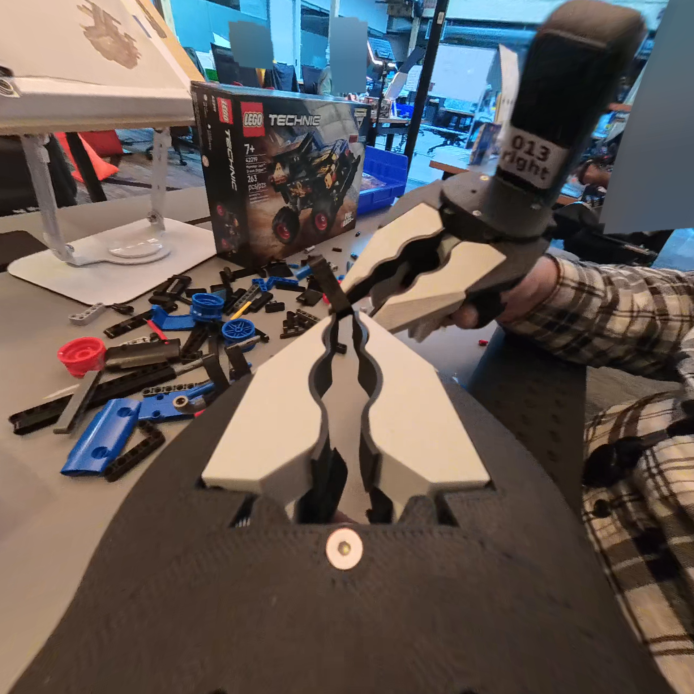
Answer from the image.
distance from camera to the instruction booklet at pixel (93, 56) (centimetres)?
Roughly 27.8 cm
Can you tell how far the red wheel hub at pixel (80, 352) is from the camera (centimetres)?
Roughly 24.8 cm
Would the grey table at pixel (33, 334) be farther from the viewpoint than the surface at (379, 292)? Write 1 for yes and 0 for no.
1
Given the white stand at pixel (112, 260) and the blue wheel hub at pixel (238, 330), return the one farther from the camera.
The white stand
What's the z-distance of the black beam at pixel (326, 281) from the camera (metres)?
Roughly 0.135 m
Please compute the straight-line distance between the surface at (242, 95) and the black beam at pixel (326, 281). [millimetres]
Roughly 284 mm
